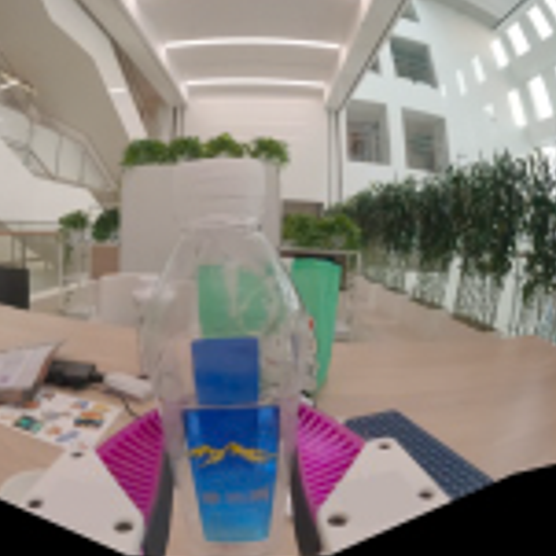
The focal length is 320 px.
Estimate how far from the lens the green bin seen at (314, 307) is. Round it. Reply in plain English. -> Around 0.6 m.
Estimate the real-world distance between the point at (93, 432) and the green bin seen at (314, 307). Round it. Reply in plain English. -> approx 0.4 m
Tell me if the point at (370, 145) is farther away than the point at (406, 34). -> yep
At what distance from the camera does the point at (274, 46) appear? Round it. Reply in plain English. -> Somewhere near 5.6 m.
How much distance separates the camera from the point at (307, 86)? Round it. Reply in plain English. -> I'd estimate 7.3 m.
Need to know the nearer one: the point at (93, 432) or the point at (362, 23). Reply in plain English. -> The closer one is the point at (93, 432).
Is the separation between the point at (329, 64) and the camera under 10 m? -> yep
